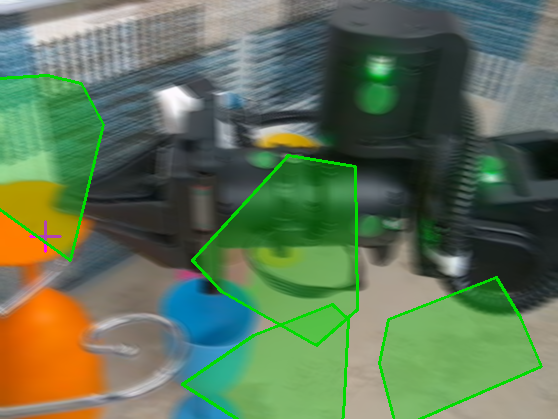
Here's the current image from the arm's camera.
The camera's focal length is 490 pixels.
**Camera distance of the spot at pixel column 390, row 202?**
0.276 m

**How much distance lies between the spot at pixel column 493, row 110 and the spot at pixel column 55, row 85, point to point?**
0.646 m

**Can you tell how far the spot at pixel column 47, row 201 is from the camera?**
0.281 m

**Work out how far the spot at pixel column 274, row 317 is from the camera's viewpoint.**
0.656 m

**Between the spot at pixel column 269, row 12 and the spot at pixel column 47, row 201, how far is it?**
0.587 m

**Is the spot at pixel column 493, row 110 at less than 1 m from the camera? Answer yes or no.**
yes

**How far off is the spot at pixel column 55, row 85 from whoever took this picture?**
0.545 m

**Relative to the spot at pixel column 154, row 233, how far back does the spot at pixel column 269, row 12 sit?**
0.503 m

